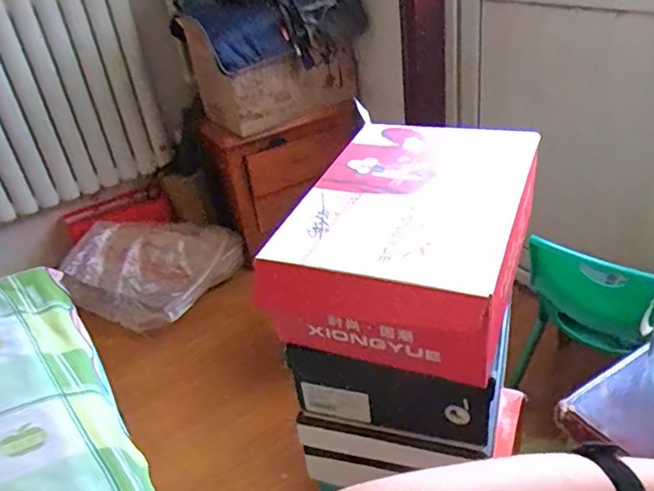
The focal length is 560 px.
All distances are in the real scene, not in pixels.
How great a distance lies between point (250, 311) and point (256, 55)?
752 mm

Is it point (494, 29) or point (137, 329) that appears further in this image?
point (137, 329)

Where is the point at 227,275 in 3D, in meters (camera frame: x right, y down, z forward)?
(-0.325, 0.098, 1.828)

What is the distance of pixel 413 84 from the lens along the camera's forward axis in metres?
1.81

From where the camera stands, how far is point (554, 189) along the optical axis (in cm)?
153.6

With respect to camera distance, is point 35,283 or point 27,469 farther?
point 35,283

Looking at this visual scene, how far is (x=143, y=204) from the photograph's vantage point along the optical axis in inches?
76.05

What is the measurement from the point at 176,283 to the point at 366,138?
1083 mm

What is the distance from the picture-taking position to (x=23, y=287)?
1167mm

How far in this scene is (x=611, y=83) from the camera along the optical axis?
1.31 m

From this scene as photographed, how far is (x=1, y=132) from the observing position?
51.75 inches

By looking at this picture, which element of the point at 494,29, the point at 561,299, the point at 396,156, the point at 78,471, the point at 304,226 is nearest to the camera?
the point at 304,226

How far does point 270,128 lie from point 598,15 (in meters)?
0.89

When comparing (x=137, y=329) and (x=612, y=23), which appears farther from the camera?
(x=137, y=329)

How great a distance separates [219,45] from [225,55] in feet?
0.15

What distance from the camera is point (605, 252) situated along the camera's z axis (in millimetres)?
1472

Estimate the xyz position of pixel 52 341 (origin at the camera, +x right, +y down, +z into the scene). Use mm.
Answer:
(-540, 189, 1098)

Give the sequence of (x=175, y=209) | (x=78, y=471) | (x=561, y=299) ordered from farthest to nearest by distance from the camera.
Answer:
(x=175, y=209)
(x=561, y=299)
(x=78, y=471)

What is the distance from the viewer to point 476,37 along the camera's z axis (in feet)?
5.12

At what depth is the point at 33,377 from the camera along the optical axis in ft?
3.13

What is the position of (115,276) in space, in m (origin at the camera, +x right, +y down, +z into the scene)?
(-0.642, 0.093, 1.699)

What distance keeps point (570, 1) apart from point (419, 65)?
56.2cm

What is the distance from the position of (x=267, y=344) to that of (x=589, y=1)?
1146mm
